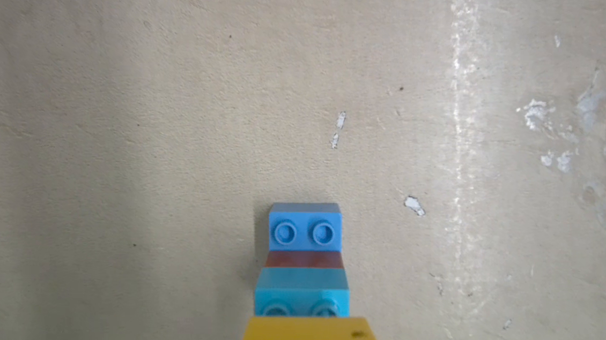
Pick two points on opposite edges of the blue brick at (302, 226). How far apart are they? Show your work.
Real size: about 3.0 cm
Endpoints: (268, 226), (341, 227)
Size in the image = sqrt((341 - 268)^2 + (227 - 226)^2) = 73 px
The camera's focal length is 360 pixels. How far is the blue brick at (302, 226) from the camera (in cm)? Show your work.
Distance = focal length * real size / size in the image = 360 * 3.0 / 73 = 14.8 cm
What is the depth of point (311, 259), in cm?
14.0
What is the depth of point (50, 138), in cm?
16.4
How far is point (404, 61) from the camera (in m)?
0.162
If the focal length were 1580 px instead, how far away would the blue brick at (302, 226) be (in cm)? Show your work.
Distance = focal length * real size / size in the image = 1580 * 3.0 / 73 = 64.9 cm
